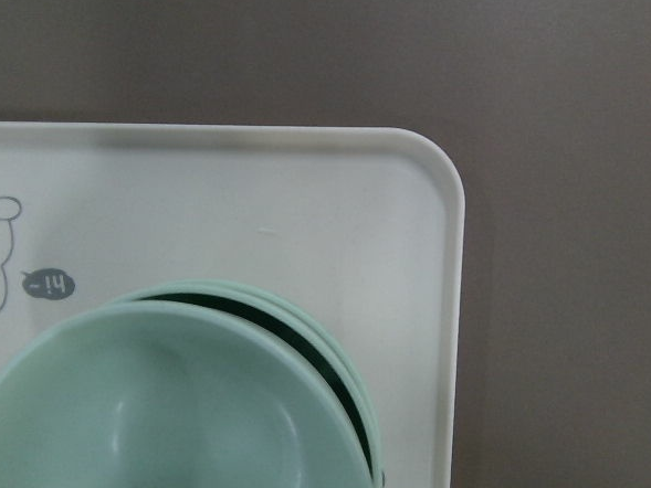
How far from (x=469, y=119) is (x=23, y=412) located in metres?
0.216

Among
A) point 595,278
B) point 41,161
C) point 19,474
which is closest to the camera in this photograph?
point 19,474

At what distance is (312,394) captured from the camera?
0.190 metres

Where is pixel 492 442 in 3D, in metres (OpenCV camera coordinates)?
(0.080, 0.095, 0.244)

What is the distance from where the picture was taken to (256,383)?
196mm

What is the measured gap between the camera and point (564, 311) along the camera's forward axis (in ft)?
0.778

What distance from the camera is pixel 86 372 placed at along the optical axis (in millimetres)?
187

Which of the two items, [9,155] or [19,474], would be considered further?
[9,155]

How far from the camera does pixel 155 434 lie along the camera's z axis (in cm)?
19.7

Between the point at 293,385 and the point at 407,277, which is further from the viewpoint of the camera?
the point at 407,277

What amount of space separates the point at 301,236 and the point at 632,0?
18.2cm

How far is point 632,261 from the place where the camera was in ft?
0.763

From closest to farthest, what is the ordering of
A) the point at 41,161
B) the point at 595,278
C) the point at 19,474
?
the point at 19,474 → the point at 595,278 → the point at 41,161

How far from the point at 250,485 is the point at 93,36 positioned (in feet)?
0.719

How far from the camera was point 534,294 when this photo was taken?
0.238m

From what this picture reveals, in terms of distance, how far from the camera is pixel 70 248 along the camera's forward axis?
0.257 meters

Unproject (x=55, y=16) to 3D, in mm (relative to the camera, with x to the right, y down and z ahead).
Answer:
(-133, -112, 251)

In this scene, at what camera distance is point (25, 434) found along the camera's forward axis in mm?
180

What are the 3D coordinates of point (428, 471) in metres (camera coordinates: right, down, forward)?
(0.050, 0.110, 0.246)

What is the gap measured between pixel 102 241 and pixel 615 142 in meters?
0.247

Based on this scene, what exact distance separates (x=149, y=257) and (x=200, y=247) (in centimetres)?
2.7

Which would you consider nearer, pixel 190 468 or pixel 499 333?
pixel 190 468

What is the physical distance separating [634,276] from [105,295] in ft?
0.833
